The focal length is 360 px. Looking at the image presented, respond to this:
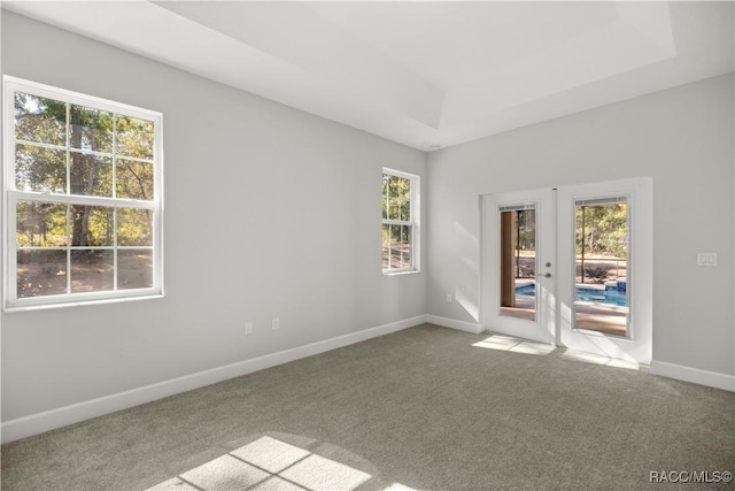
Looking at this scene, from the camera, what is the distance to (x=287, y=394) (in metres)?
3.10

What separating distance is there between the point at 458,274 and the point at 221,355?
3497 millimetres

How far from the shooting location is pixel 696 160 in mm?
3436

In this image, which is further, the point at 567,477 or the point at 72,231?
the point at 72,231

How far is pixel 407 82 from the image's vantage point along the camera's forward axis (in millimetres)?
3975

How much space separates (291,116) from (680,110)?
13.0 feet

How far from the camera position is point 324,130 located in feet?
14.3

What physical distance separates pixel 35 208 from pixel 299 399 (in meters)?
2.41

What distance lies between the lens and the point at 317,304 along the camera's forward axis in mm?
4301

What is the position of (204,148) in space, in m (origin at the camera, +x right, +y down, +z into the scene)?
(-1.50, -0.89, 3.32)

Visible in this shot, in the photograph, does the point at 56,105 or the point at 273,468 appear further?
the point at 56,105

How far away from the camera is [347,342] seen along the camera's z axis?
461cm

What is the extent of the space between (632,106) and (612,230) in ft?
4.39

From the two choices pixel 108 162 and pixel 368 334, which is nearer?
pixel 108 162

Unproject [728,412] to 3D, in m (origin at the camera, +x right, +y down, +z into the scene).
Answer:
(2.79, 1.29, 2.77)

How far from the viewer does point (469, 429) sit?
254cm

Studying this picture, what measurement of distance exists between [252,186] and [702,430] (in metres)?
4.15

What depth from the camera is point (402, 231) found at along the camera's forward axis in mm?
5574

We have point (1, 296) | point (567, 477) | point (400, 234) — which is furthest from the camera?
point (400, 234)

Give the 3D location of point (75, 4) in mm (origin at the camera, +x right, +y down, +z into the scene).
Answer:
(-1899, -1567, 2334)

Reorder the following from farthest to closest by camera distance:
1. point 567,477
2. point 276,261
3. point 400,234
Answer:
1. point 400,234
2. point 276,261
3. point 567,477

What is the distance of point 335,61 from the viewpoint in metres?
3.32

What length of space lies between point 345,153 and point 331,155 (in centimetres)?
25
